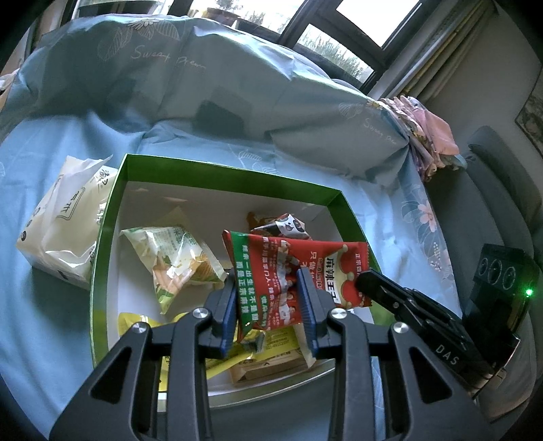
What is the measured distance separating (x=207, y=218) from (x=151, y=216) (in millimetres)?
66

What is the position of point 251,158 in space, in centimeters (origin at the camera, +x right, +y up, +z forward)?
(-3.7, 11.0, 34.4)

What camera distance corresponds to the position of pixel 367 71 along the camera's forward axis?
105.0 centimetres

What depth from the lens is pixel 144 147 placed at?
244 millimetres

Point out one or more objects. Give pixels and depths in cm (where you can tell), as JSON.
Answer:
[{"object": "red snack packet", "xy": [292, 271], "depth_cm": 11.9}, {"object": "pale green packet", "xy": [176, 261], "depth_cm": 16.6}, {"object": "white bag", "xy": [64, 217]}, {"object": "green box", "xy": [224, 175], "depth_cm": 20.6}]

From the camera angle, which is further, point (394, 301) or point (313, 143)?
point (313, 143)

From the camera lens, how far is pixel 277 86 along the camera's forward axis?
0.36 metres

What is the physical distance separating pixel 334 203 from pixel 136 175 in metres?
0.25

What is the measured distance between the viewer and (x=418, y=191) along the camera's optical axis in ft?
1.87

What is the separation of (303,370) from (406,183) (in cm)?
67.2

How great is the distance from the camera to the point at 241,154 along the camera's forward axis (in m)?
0.34

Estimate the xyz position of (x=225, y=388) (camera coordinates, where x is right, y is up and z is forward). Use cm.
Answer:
(-3.9, -13.8, 12.8)

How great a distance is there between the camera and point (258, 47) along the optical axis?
33.2cm

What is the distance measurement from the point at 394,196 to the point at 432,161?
22.8 cm

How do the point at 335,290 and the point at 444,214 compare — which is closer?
the point at 335,290

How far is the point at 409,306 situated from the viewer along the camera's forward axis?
0.12m

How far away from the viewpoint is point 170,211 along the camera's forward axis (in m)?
0.21

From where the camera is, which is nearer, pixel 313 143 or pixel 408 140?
pixel 313 143
